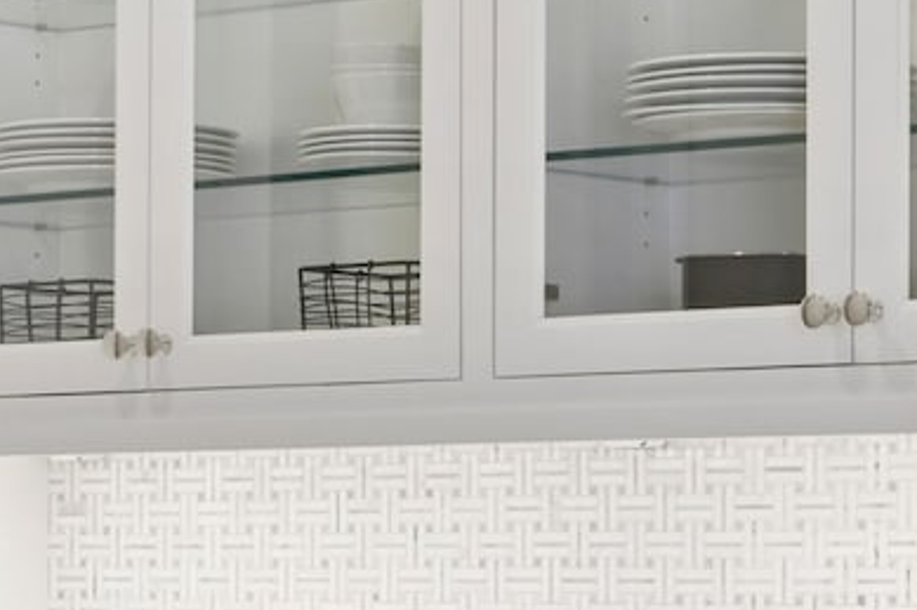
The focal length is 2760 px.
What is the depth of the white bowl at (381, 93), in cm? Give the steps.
Edge pixels: (333, 91), (419, 91)
True size: about 9.0 cm
Size in pixels = 419 - 333 = 86 px
Distance = focal length * true size / size in pixels = 2760 * 9.0 / 86 = 288.8 cm
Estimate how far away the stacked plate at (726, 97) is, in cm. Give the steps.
Edge pixels: (623, 95), (807, 90)
True size: about 17.7 cm
Size in pixels = sqrt((807 - 623)^2 + (95 - 90)^2) = 184 px
Distance = focal length * true size / size in pixels = 2760 * 17.7 / 184 = 265.5 cm
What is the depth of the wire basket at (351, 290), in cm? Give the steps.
Edge pixels: (297, 298), (421, 292)
True size: about 12.9 cm
Size in pixels = sqrt((421 - 297)^2 + (298 - 292)^2) = 124 px
Distance = focal length * true size / size in pixels = 2760 * 12.9 / 124 = 287.1 cm
